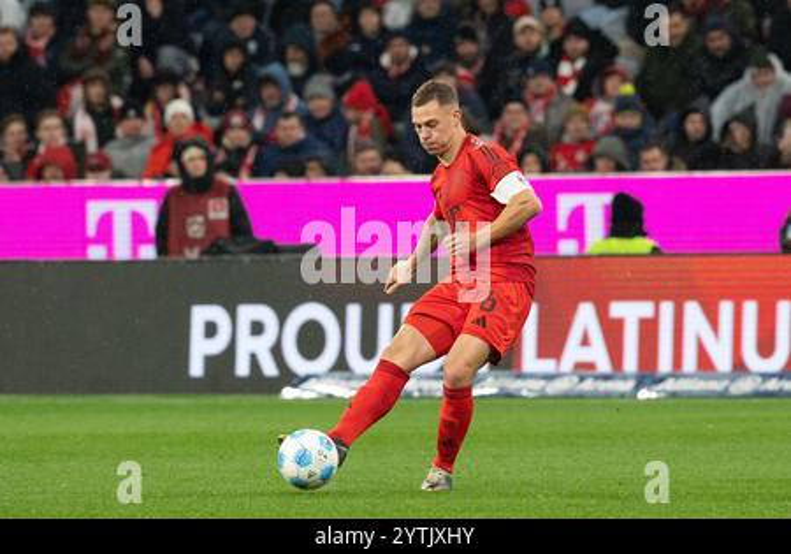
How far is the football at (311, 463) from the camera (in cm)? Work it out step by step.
Opposite edges: (276, 458), (339, 458)
True size ≈ 30.7 cm
Size in pixels = 339 - 276 = 63 px
Focal length ≈ 2170 px
Distance from the camera = focal length · true size / size in pixels = 2170 · 30.7 / 63 = 1057.4 cm
